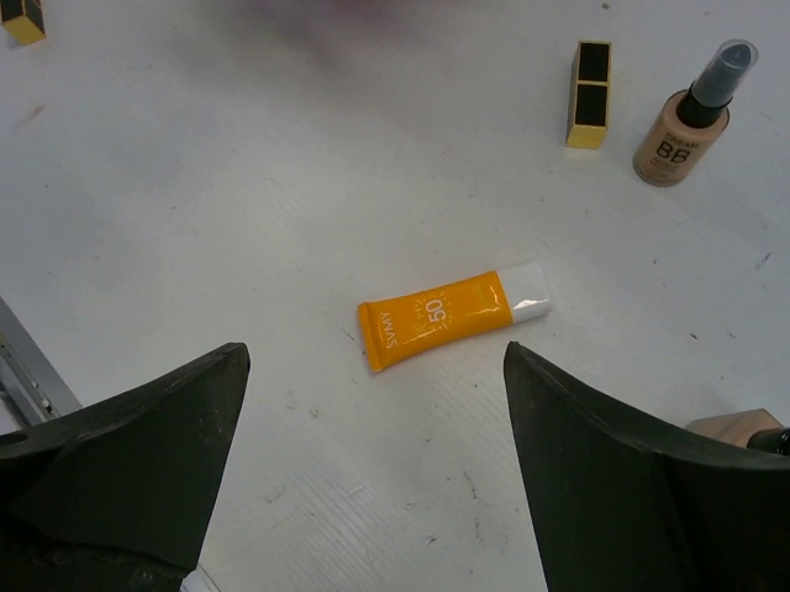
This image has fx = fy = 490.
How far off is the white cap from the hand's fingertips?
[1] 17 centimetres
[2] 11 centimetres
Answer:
[1]
